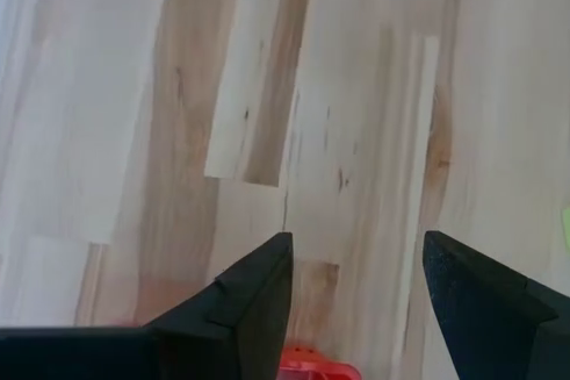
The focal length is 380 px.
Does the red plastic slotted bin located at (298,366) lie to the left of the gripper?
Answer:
Yes.
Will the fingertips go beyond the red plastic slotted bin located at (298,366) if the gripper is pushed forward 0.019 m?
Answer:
No.
